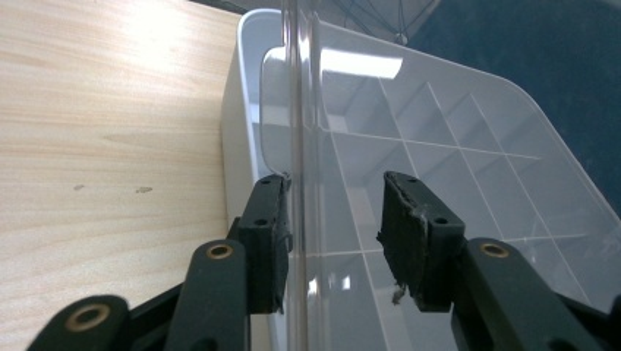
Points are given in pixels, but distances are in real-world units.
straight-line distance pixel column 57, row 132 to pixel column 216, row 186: 10 cm
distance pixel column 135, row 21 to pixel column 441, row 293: 30 cm
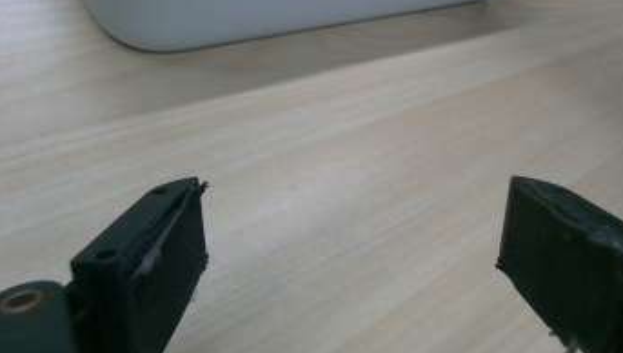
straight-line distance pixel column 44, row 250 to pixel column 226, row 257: 6 cm
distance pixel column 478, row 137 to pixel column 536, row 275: 17 cm
